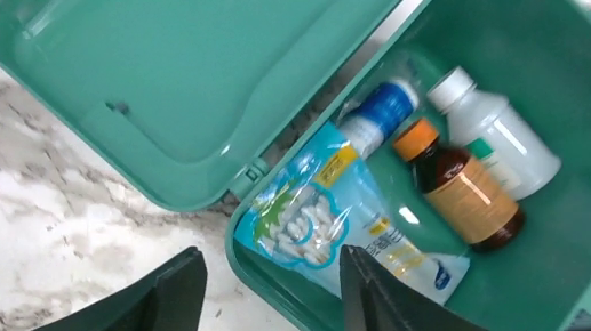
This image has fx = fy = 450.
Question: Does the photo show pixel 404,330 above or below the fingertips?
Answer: below

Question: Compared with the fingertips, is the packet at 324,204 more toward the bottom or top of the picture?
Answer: top

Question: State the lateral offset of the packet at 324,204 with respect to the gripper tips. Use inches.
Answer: 1.1 inches to the right

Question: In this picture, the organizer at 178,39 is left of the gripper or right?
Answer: left

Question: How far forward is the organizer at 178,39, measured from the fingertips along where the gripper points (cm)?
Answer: 14.0 centimeters

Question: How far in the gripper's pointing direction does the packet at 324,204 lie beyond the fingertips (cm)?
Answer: 9.5 centimeters

